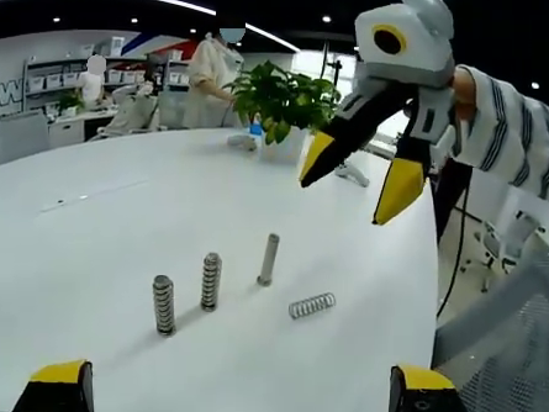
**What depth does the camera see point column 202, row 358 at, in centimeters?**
17.3 centimeters

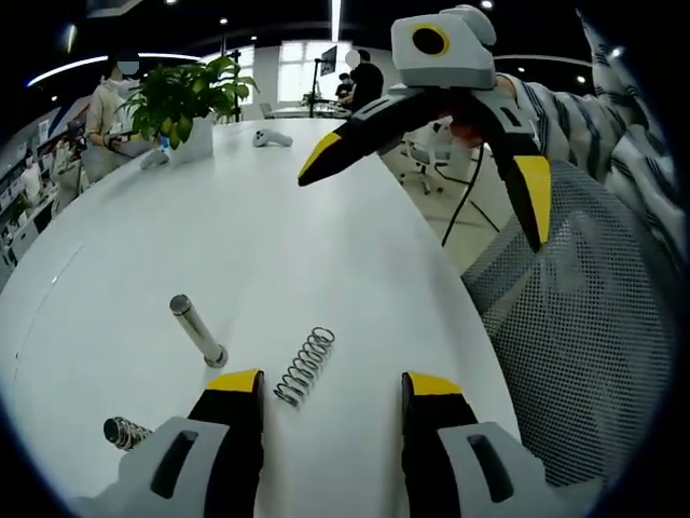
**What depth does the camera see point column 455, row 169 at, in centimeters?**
281.1 centimeters

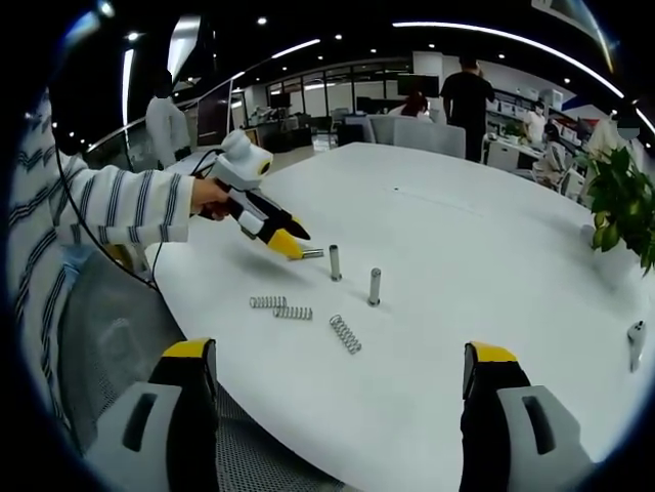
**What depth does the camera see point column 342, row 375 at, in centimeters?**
20.9 centimeters

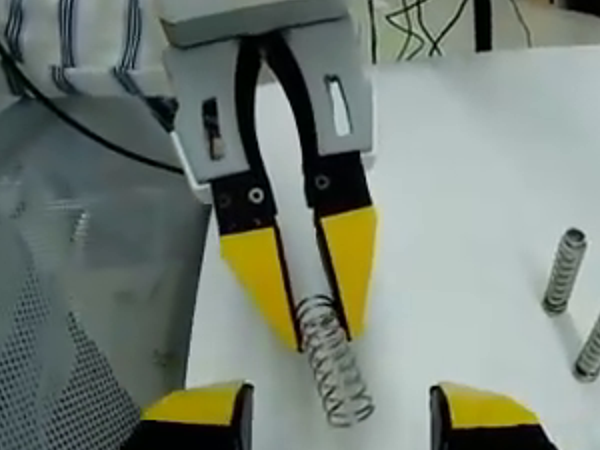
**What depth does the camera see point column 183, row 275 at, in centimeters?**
33.1 centimeters

